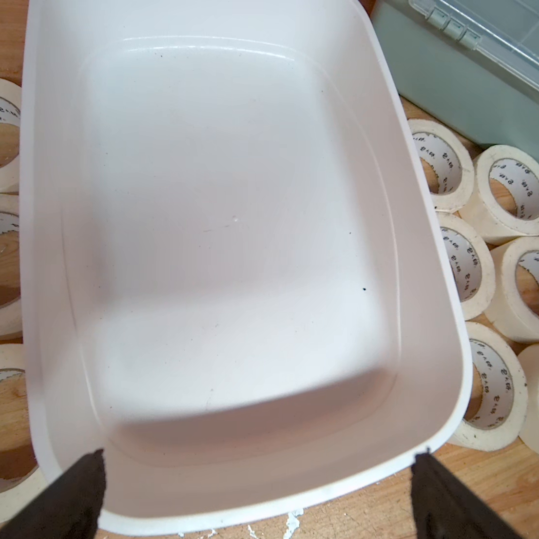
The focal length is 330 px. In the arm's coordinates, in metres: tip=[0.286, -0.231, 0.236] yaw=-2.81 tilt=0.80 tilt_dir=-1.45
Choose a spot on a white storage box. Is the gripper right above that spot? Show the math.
White storage box: pixel (246, 344)
Spot straight below the gripper: (203, 418)
Error right in the image ≈ 0.039 m
Error up in the image ≈ 0.064 m
Image right, in the arm's axes = (cos(yaw), sin(yaw)) = (cos(-2.81), sin(-2.81)) = (-0.946, -0.326)
Image up, in the arm's axes = (-sin(yaw), cos(yaw)) = (0.326, -0.946)
Move = error right · image right + error up · image up = 0.039 · (-0.946, -0.326) + 0.064 · (0.326, -0.946) = (-0.016, -0.073) m
Target = tip + move = (0.286, -0.231) + (-0.016, -0.073) = (0.270, -0.304) m
Distance to move = √((-0.016)² + (-0.073)²) = 0.075 m
Lined up (within 0.02 m)? 0.075 ≥ 0.02, so no
